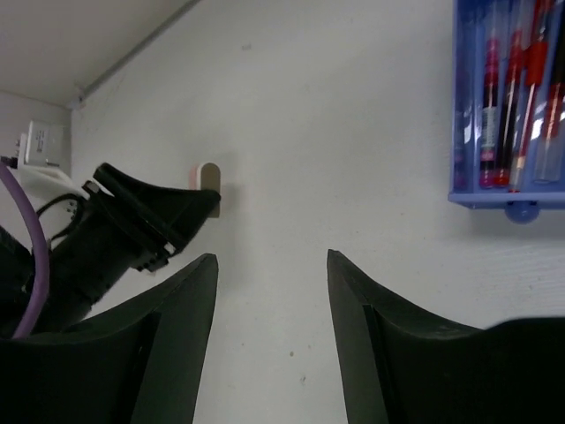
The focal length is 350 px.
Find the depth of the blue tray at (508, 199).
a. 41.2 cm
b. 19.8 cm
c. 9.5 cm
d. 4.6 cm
b

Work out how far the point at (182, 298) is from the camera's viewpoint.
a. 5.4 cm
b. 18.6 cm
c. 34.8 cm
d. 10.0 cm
d

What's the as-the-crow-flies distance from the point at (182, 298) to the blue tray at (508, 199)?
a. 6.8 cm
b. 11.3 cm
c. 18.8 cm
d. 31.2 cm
c

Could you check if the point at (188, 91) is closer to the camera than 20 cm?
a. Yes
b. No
b

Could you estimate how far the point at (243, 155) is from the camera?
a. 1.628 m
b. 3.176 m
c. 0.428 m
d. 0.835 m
c

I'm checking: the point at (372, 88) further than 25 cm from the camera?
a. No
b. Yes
b

